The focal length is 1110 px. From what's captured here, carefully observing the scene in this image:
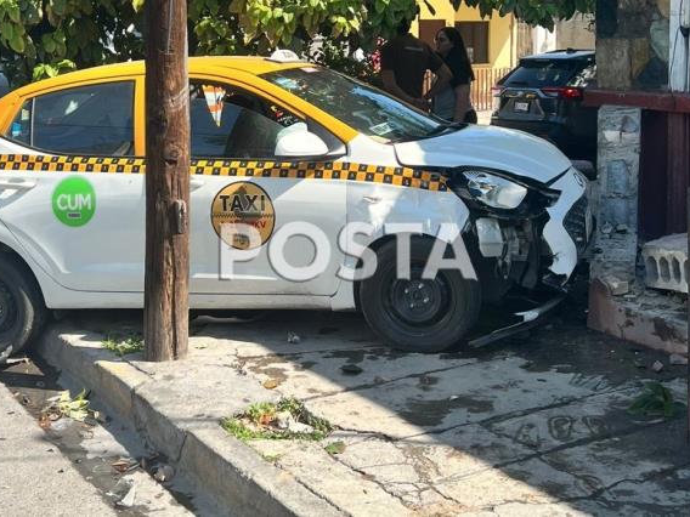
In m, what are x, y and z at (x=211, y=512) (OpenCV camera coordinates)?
(-0.58, 1.11, 4.86)

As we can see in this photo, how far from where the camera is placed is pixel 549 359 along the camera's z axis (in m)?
6.21

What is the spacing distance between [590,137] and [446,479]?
9.75 metres

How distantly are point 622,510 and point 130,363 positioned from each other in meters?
3.07

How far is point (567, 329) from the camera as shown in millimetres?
6754

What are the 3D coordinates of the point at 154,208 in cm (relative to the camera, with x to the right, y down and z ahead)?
(-105, -28, 613)

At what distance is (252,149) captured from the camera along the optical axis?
6.53 m

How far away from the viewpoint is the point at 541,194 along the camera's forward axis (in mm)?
6303

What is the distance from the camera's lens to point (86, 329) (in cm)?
717

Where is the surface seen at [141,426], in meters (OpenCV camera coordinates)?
(-1.05, 0.87, 5.74)

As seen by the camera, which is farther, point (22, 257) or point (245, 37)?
point (245, 37)

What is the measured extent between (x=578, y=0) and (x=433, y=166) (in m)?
4.26

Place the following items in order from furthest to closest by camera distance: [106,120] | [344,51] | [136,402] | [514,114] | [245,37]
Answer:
[514,114], [344,51], [245,37], [106,120], [136,402]

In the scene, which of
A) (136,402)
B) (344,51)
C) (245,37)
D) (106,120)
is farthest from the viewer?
(344,51)

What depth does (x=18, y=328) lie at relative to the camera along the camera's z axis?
6.98 metres

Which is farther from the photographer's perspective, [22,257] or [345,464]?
[22,257]

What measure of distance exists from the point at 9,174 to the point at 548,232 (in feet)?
10.8

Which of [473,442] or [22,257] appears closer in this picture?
[473,442]

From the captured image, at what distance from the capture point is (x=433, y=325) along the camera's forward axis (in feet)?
20.6

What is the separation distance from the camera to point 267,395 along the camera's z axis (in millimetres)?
5670

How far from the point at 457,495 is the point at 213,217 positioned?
104 inches

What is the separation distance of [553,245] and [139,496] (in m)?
2.68

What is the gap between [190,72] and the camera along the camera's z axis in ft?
22.0
